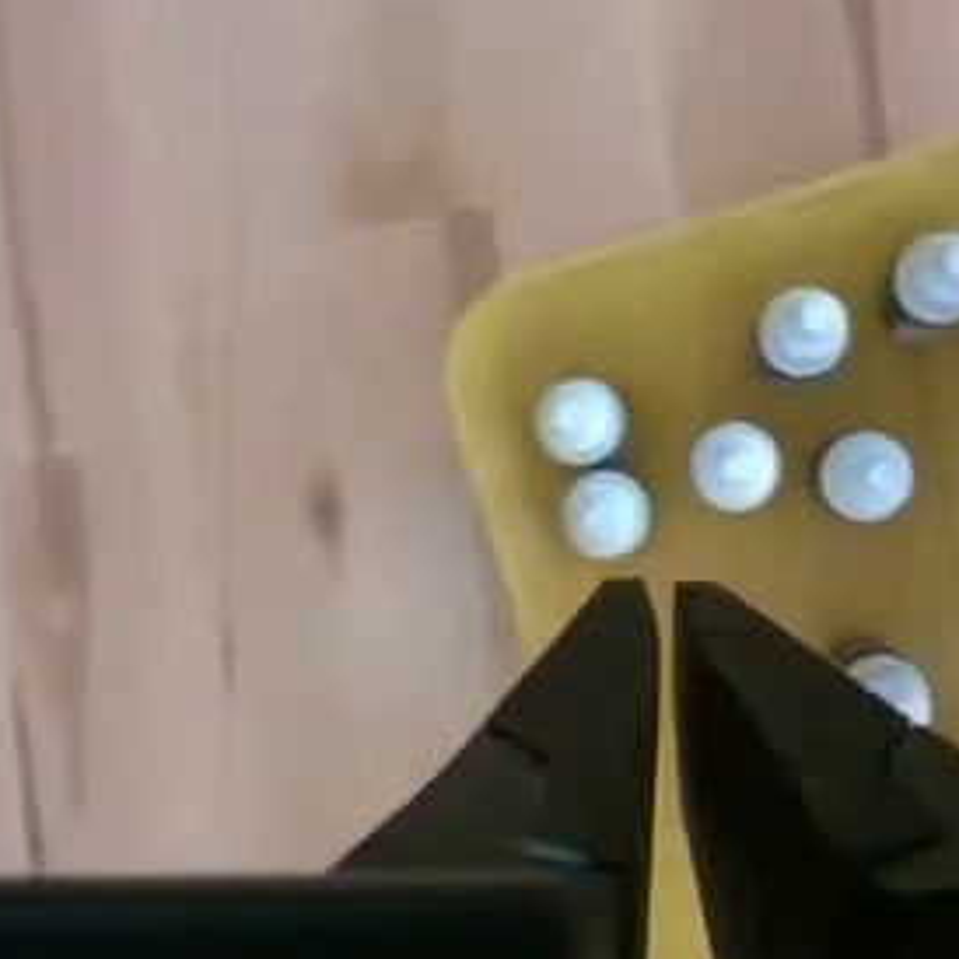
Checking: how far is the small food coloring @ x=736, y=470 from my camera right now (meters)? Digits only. 0.226
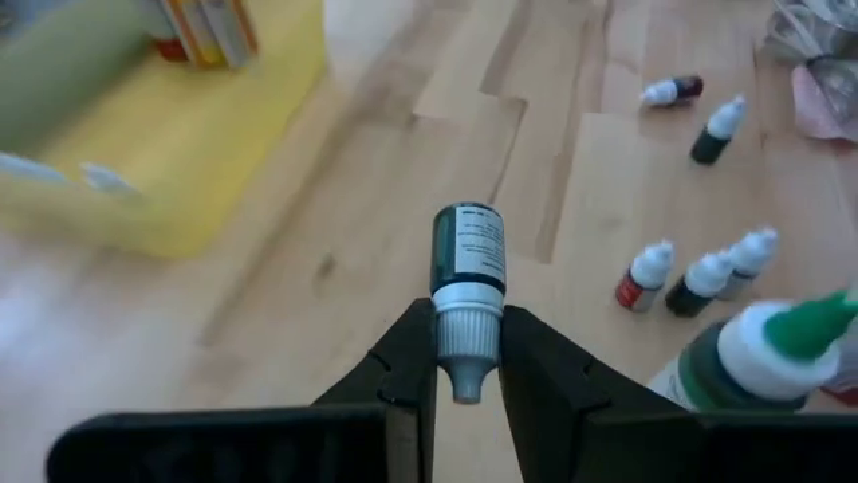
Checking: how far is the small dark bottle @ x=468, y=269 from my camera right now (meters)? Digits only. 0.101
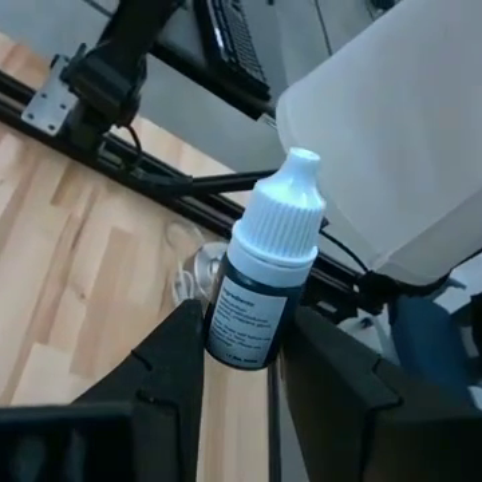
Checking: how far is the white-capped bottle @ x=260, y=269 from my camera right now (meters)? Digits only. 0.083
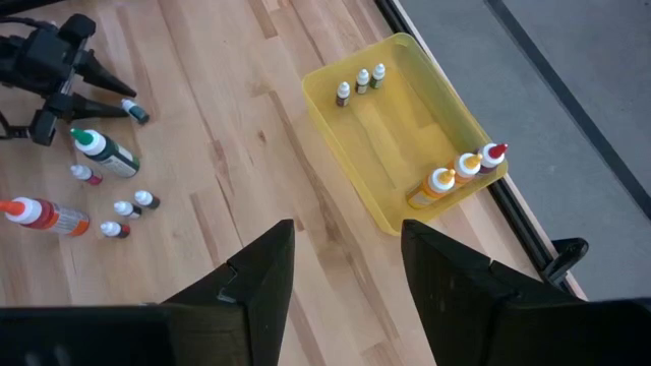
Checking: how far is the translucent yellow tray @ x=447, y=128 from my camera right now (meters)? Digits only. 0.512
